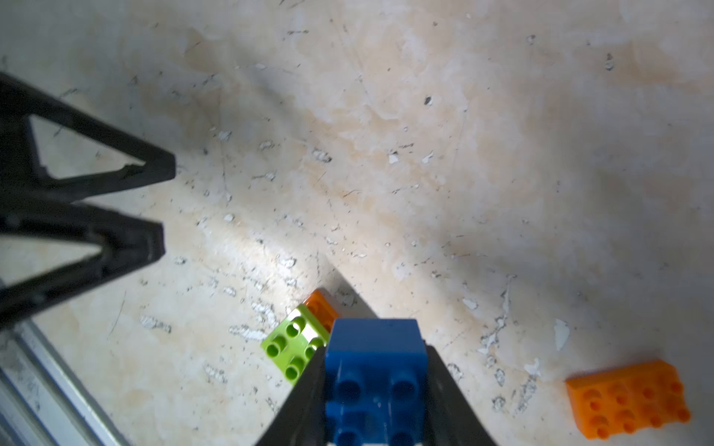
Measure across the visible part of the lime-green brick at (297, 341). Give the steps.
Actual size ≈ 3.5 cm
Endpoints: (276, 364), (318, 321)
Size in the image = sqrt((318 - 276)^2 + (364 - 321)^2) = 60 px
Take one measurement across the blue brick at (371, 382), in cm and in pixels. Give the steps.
Actual size ≈ 3.0 cm
Endpoints: (325, 382), (425, 382)
Size in the image = 425 - 325 = 100 px
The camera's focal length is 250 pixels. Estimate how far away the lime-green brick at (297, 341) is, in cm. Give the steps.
Distance from the camera = focal length * actual size / size in the image = 250 * 3.5 / 60 = 14.6 cm
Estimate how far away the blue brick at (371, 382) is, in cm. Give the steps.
Distance from the camera = focal length * actual size / size in the image = 250 * 3.0 / 100 = 7.5 cm
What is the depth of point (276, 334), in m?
0.149
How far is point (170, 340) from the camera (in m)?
0.196
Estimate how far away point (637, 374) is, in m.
0.159
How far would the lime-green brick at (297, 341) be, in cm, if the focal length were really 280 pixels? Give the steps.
Distance from the camera = focal length * actual size / size in the image = 280 * 3.5 / 60 = 16.3 cm
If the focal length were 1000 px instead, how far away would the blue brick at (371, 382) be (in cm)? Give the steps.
Distance from the camera = focal length * actual size / size in the image = 1000 * 3.0 / 100 = 30.0 cm
